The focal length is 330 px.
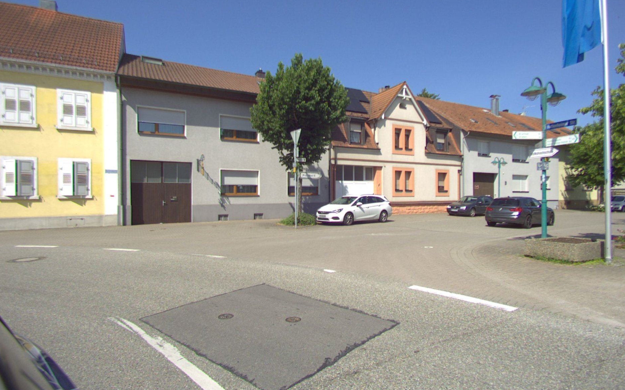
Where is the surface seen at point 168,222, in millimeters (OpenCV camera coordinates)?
(-7533, 1388, 17361)

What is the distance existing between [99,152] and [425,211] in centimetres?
2156

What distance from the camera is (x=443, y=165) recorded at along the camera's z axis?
26.5 metres

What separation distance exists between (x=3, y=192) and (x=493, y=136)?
33.3 meters

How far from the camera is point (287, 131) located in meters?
16.2

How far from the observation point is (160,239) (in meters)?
11.4

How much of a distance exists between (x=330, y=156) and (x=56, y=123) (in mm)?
14462

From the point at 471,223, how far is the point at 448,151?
11236 mm

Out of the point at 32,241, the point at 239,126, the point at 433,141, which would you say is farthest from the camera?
the point at 433,141

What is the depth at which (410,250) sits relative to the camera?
8.43 meters

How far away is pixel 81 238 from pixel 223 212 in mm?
7292

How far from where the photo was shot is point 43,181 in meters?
14.8

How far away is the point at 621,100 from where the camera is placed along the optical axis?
8.36m

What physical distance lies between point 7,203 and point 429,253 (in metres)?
17.1

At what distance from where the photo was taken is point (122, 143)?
16134 mm

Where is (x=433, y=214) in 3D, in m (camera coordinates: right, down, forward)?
(8.62, 1.36, 23.75)

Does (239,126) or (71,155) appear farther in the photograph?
(239,126)

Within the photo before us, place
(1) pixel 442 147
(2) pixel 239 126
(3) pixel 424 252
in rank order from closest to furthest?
1. (3) pixel 424 252
2. (2) pixel 239 126
3. (1) pixel 442 147

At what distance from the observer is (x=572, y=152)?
118 ft

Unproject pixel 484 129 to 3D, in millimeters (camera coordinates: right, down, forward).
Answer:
(14599, -5377, 28407)

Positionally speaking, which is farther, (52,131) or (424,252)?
(52,131)

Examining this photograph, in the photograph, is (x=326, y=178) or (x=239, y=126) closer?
(x=239, y=126)

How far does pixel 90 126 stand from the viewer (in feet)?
51.3
